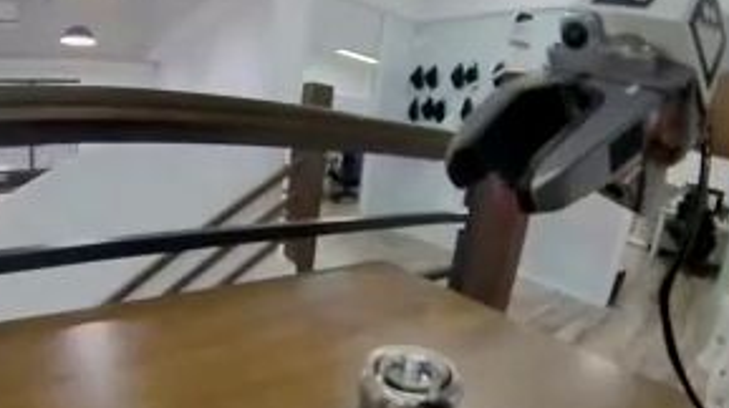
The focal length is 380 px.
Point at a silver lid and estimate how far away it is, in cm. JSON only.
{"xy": [409, 391], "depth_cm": 16.6}
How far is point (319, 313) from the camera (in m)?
0.516
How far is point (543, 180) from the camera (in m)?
0.157
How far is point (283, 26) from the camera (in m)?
2.750
